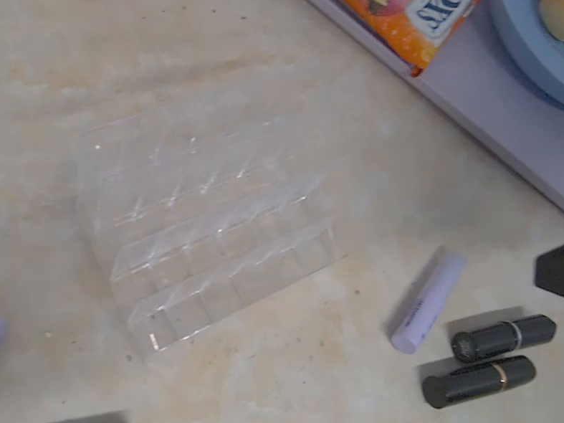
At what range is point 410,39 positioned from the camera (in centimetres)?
39.7

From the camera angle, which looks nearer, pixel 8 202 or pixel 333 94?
pixel 8 202

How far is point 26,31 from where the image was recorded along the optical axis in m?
0.290

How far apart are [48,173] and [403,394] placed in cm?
25.2

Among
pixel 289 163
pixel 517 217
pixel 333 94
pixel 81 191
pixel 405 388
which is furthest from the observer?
pixel 517 217

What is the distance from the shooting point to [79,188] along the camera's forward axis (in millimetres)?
267

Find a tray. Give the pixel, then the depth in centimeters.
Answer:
(550,155), 46.2 centimeters

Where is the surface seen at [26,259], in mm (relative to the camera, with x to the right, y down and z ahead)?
(-137, 24, 237)

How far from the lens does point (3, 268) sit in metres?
0.230

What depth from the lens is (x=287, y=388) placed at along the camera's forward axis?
0.280m

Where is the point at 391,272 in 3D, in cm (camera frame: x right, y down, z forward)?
(7.1, 4.1, 34.9)

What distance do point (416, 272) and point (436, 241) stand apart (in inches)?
1.24

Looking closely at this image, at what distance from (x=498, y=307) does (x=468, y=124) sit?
13.3 centimetres

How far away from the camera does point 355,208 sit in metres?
0.355

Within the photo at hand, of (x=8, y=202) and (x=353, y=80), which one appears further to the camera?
(x=353, y=80)

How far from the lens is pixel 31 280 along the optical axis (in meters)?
0.234

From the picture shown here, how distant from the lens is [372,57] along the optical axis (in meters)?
0.421

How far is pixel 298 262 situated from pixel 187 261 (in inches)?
2.95
